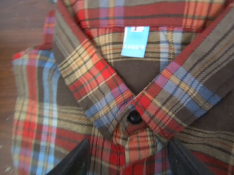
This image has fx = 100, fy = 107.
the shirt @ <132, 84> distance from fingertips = 5.3 cm
